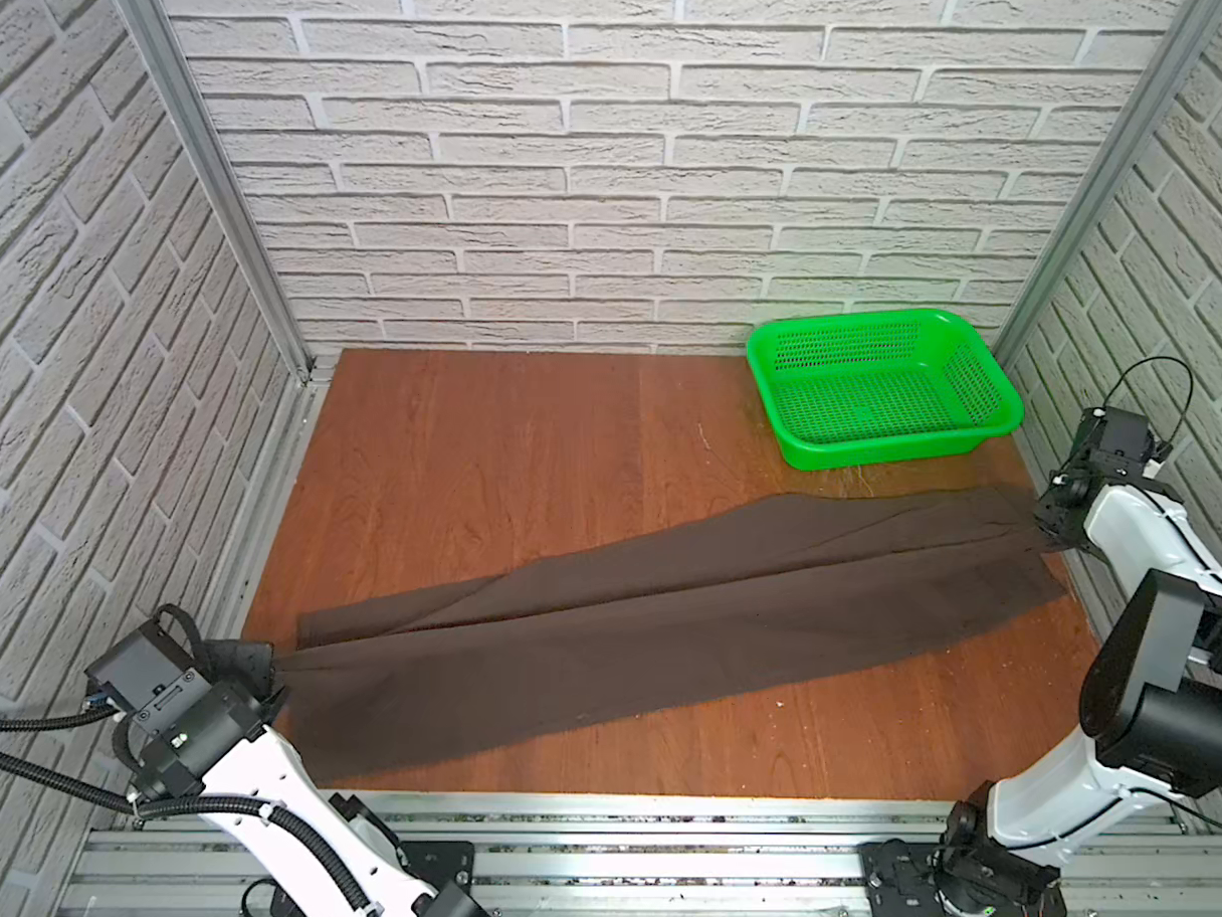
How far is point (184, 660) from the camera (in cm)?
58.4
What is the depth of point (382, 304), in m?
1.19
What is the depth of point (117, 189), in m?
0.81
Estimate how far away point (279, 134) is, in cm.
96.9
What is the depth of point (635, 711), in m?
0.87
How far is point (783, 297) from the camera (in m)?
1.20
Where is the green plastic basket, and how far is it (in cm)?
(834, 389), 121.6 cm
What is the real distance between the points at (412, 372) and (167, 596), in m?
0.50
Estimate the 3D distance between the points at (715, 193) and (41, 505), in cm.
87.9
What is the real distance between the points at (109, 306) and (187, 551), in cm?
33.0
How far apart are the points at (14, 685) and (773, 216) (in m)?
1.04
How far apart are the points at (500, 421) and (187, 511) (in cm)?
45.0
